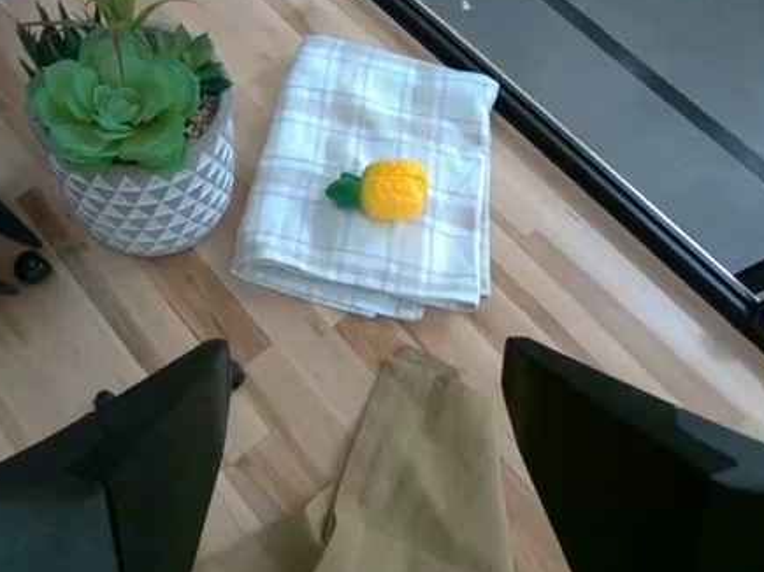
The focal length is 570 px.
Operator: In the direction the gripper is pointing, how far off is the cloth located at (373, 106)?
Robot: approximately 0.440 metres
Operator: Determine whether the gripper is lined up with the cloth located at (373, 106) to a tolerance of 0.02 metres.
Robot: no
